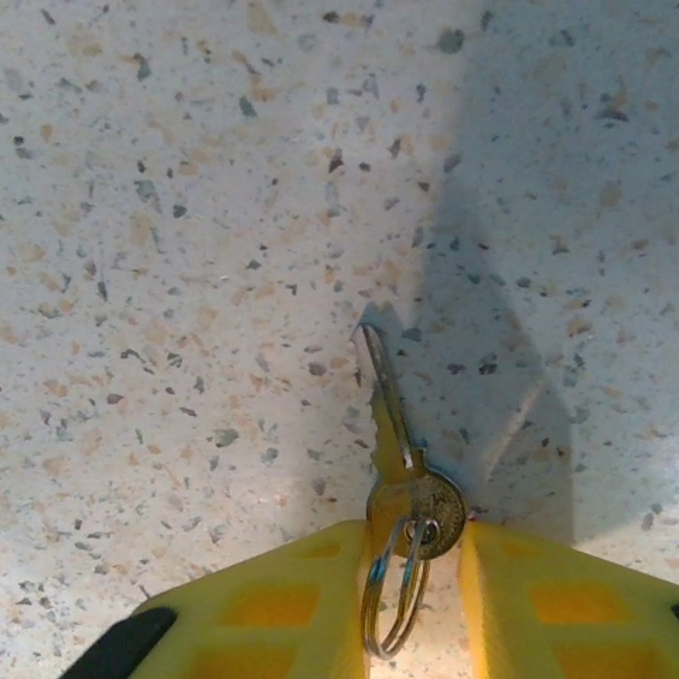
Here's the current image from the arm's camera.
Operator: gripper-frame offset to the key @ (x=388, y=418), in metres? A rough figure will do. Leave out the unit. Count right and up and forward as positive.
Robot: [-0.01, 0.02, 0.01]
